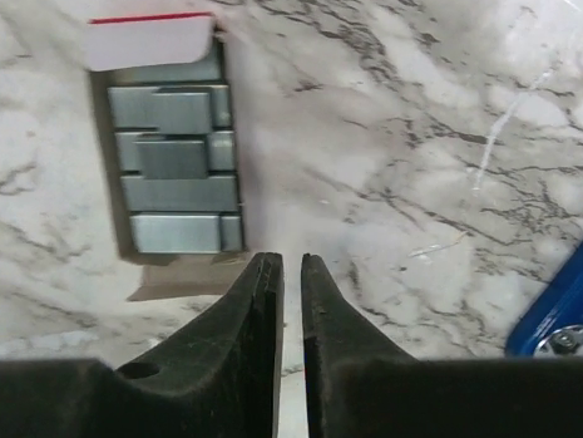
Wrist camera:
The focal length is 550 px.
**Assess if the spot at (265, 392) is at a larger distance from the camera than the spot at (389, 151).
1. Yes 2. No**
2.

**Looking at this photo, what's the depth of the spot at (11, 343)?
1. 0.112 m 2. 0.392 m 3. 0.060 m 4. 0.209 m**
4.

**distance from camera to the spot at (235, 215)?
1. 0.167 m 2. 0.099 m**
1.

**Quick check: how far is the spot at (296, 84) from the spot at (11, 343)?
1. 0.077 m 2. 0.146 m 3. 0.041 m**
2.

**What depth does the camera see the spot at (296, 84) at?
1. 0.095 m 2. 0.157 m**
2.

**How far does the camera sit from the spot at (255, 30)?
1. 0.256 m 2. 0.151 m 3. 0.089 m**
2.

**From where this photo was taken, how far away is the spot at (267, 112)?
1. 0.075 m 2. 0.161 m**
2.

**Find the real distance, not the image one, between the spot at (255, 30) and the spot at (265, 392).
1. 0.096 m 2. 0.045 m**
1.

